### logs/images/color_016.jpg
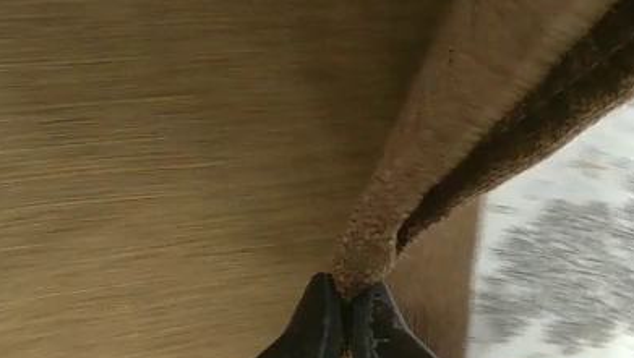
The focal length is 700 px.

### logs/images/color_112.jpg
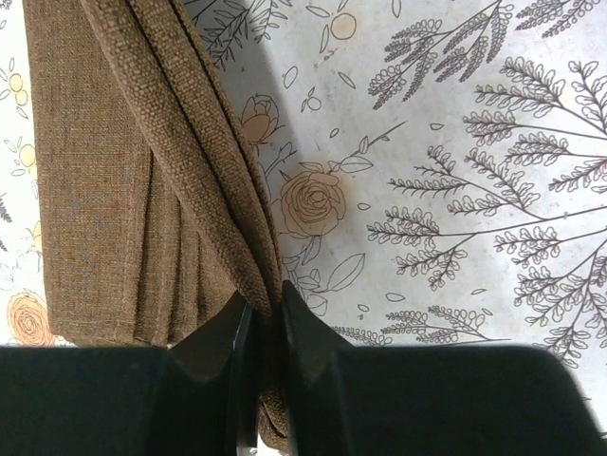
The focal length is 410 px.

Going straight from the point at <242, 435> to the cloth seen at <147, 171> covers 11.1 centimeters.
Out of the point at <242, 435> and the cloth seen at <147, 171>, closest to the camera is the point at <242, 435>.
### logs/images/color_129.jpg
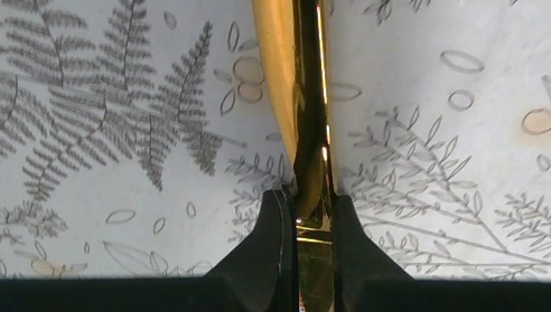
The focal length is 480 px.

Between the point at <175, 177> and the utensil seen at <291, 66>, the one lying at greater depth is the point at <175, 177>.
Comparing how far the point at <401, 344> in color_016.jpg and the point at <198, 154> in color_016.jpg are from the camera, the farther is the point at <198, 154> in color_016.jpg.
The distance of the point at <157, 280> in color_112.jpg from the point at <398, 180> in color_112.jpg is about 10.8 centimeters.
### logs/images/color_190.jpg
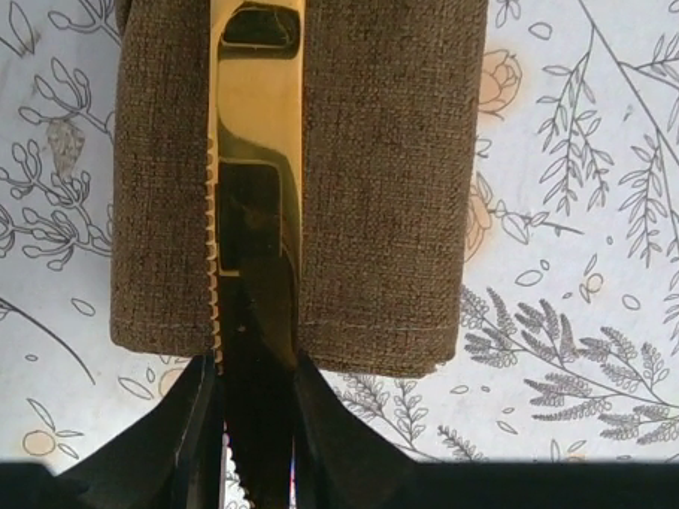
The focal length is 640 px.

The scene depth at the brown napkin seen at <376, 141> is 13.2 centimeters.
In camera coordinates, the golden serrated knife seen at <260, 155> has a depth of 11.2 centimeters.
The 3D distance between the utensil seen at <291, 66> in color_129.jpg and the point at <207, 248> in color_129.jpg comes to 8.4 centimeters.
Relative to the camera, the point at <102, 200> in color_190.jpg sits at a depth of 15.7 centimeters.
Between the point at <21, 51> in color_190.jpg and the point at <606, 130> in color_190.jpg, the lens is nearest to the point at <21, 51> in color_190.jpg.
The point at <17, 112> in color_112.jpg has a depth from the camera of 20.2 centimeters.
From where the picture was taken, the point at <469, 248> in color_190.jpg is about 19.3 centimeters away.
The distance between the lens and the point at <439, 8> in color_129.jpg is 10.8 centimeters.
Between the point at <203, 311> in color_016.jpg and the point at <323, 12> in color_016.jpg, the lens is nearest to the point at <323, 12> in color_016.jpg.
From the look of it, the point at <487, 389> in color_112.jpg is 3.3 centimeters from the camera.
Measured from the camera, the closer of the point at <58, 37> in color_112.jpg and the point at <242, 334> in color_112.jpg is the point at <242, 334> in color_112.jpg.
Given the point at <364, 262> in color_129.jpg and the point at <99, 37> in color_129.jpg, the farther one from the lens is the point at <99, 37> in color_129.jpg.
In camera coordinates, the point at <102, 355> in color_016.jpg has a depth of 19.7 centimeters.
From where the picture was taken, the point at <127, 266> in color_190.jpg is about 13.4 centimeters away.
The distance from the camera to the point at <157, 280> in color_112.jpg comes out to 17.3 centimeters.
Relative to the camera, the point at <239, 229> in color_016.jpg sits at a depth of 18.8 centimeters.
